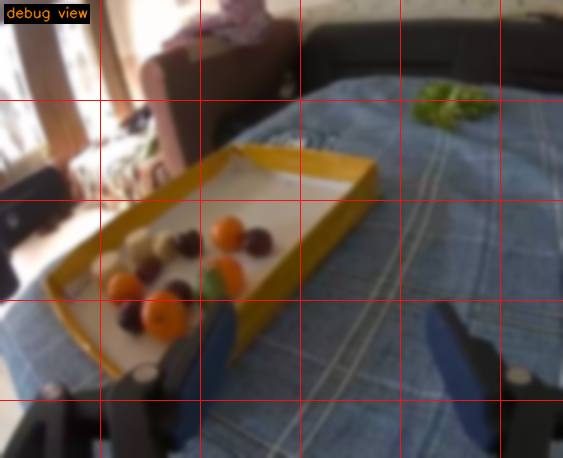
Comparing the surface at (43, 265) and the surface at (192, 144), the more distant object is the surface at (43, 265).
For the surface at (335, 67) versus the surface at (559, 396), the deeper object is the surface at (335, 67).
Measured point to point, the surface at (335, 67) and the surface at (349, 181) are one hundred forty-four centimetres apart.
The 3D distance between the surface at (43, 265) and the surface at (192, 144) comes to one hundred forty-seven centimetres.
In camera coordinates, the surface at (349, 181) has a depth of thirty-nine centimetres.
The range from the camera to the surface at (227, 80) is one hundred fifty centimetres.
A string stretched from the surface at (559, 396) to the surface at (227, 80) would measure one hundred sixty-five centimetres.
